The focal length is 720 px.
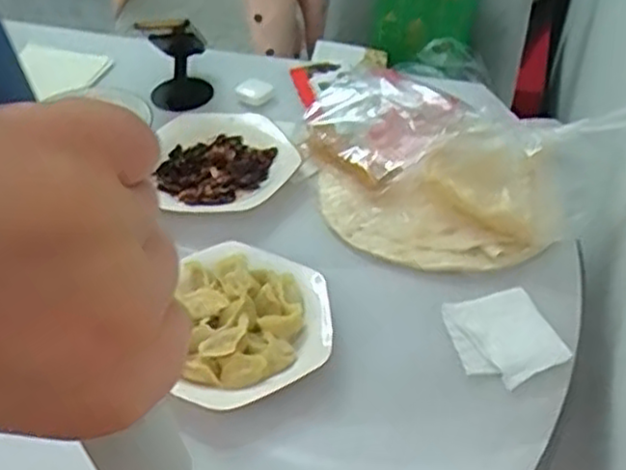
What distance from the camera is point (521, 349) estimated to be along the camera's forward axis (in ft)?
2.290

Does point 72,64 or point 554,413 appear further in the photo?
point 72,64

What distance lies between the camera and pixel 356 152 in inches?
34.30

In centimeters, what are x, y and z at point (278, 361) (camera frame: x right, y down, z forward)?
(-3.2, 11.7, 66.6)

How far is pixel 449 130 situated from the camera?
862 millimetres

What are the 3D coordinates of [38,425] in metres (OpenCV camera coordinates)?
(-0.064, 0.044, 0.162)

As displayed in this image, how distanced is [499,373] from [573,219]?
0.219 m

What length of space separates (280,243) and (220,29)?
38.52 inches

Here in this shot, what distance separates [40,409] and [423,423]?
0.539 m

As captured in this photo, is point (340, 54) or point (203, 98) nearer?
point (203, 98)

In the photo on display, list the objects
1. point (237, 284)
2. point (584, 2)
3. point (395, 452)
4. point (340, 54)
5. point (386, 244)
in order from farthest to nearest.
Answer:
1. point (584, 2)
2. point (340, 54)
3. point (386, 244)
4. point (237, 284)
5. point (395, 452)

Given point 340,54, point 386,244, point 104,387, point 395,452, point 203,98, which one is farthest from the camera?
point 340,54

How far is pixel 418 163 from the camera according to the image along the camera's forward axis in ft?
2.774

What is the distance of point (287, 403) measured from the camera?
2.175 feet

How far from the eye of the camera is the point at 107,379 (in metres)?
0.155

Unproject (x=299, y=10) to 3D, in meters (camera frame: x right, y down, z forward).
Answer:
(-0.032, -0.498, 1.646)

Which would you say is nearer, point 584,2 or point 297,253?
point 297,253

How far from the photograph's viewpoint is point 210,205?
2.794ft

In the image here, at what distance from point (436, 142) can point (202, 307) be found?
0.343 metres

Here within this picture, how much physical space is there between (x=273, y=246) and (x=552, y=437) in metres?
0.349

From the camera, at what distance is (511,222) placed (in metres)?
0.780

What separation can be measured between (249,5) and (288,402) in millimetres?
1117

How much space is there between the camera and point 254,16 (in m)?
1.577
